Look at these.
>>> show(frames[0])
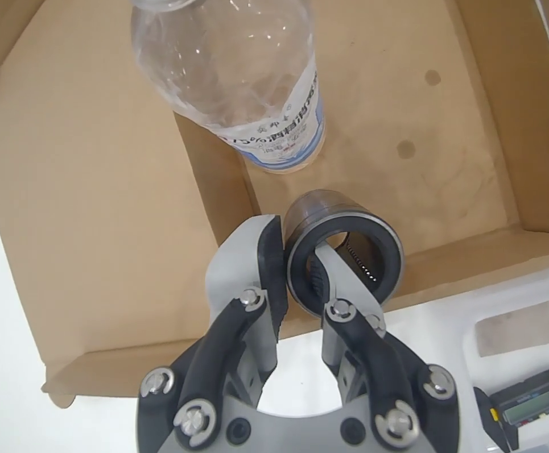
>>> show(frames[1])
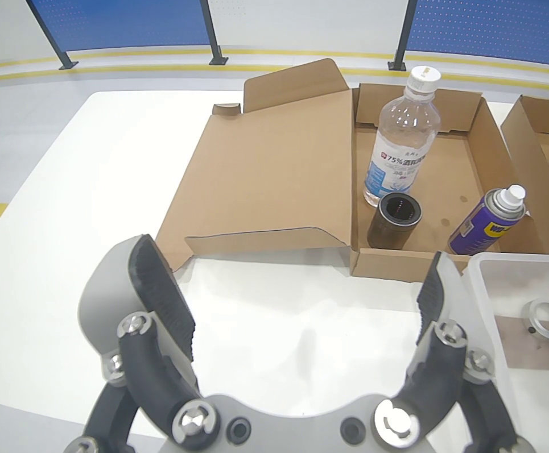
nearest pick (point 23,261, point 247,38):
point 23,261
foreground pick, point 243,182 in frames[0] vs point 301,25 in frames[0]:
point 301,25 in frames[0]
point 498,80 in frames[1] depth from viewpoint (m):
1.877
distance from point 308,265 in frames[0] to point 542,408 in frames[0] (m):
0.244
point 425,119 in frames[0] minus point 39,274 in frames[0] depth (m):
-0.070
